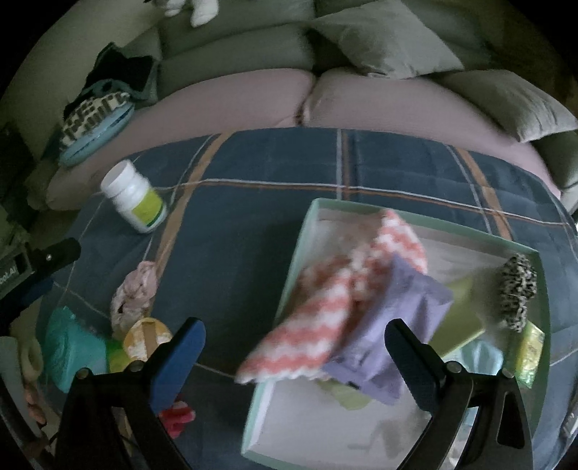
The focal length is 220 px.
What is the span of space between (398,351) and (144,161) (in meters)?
0.518

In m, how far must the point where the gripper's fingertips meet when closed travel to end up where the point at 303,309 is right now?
0.021

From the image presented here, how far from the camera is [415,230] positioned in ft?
0.649

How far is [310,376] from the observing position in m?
0.136

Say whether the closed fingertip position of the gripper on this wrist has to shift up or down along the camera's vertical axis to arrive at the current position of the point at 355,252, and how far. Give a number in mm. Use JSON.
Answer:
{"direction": "up", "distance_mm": 38}

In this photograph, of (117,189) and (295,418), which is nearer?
(295,418)

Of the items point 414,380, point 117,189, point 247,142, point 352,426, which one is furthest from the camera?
point 247,142

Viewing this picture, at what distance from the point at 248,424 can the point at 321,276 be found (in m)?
0.132

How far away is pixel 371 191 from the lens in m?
0.239

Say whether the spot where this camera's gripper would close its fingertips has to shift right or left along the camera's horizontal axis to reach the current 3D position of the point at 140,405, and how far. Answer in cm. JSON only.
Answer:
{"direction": "left", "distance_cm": 4.8}

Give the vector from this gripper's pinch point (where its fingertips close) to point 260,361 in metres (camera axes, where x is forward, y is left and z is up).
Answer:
(0.002, 0.022, -0.032)

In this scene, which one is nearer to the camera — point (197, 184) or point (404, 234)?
point (404, 234)

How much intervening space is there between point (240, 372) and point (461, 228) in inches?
9.08

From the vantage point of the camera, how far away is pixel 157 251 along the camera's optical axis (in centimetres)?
24.0

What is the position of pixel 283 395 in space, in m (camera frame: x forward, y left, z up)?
(0.153, 0.007, -0.113)

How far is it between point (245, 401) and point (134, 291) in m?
0.163

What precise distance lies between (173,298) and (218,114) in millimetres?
449

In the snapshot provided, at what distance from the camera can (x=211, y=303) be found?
20.1cm

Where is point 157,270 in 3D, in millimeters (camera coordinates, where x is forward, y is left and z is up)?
(227, 160, -18)

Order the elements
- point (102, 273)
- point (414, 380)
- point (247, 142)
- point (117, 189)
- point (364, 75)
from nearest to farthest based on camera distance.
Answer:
point (414, 380) < point (117, 189) < point (102, 273) < point (247, 142) < point (364, 75)

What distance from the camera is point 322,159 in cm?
27.8

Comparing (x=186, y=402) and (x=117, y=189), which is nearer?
(x=186, y=402)

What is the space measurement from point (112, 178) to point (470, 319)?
0.387 metres

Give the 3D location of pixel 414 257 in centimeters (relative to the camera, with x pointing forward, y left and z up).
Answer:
(16.5, -10.0, -0.2)

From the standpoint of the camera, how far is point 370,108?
365 mm

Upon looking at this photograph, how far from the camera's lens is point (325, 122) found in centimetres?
37.2

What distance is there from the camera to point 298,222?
23.2 cm
